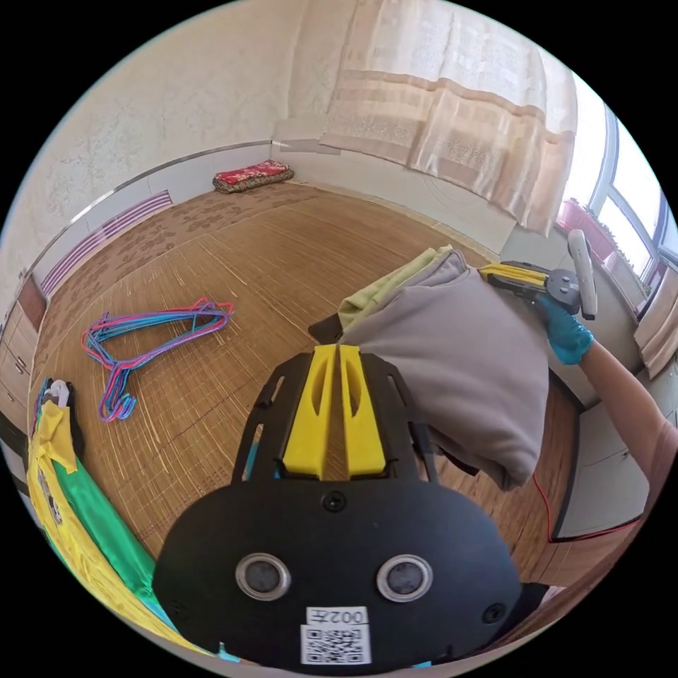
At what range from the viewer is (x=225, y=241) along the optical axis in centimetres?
62.2

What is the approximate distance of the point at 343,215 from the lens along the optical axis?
828mm

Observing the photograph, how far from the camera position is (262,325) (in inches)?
16.00

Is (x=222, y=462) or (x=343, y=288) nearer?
(x=222, y=462)

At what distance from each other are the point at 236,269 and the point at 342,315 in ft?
1.420

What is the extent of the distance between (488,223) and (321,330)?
1158 mm

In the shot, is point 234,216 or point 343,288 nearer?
point 343,288

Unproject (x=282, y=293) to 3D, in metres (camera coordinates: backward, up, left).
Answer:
(-0.472, 0.129, 0.149)

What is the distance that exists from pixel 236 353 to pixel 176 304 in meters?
0.274

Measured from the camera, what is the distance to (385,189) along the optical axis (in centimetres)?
103.5

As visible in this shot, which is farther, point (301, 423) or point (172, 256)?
point (172, 256)

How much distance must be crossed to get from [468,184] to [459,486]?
50.95 inches

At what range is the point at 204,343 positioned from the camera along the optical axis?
1.183 feet

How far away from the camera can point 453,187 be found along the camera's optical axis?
0.796 meters

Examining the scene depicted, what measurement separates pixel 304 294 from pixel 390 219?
2.319 feet

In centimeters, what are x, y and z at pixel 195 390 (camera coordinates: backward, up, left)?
(-30.0, -8.0, 26.8)

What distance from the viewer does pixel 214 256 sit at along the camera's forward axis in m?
0.559

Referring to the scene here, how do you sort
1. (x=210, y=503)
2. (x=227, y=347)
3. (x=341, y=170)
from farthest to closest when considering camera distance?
(x=341, y=170) → (x=227, y=347) → (x=210, y=503)

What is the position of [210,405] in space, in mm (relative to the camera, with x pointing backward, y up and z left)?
(-290, -101, 228)

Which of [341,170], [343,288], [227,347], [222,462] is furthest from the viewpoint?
[341,170]

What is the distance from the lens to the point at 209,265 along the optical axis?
1.721 ft

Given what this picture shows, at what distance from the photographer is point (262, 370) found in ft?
1.129

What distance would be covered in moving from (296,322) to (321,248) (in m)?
0.338
